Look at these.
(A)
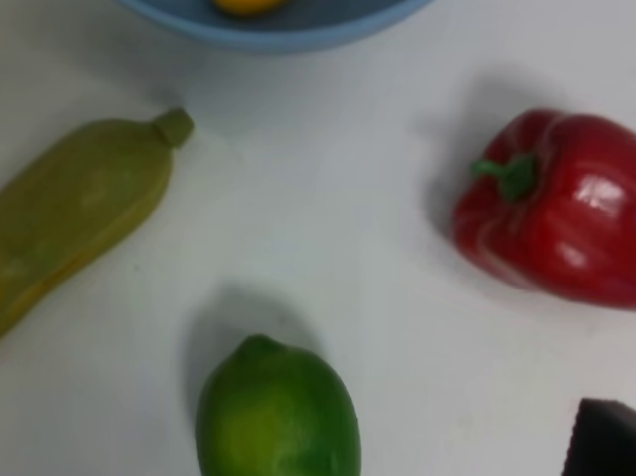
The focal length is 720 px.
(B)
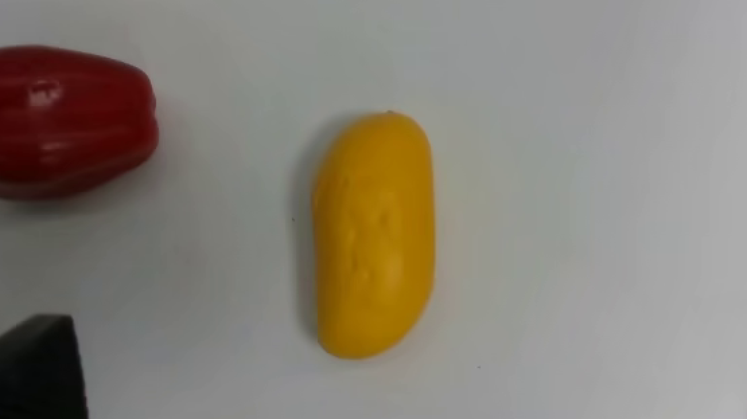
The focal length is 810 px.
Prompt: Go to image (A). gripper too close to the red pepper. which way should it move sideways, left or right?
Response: Left

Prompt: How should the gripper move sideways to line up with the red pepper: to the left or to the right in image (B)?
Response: Left

